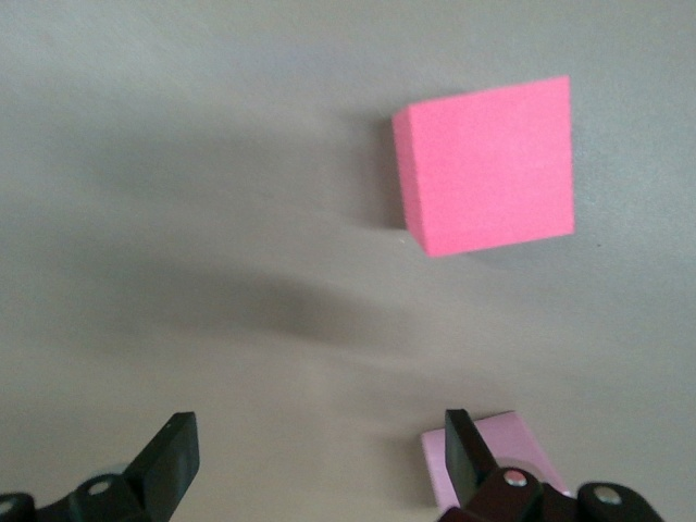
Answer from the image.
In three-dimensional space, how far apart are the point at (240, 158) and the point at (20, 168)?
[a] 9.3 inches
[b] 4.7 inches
[b]
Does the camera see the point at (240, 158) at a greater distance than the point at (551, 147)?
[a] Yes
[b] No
[a]
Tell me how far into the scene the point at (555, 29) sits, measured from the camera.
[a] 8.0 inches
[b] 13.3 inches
[a]
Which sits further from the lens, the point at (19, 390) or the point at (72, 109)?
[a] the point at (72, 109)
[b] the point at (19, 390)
[b]
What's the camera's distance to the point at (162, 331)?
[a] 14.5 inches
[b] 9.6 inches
[b]
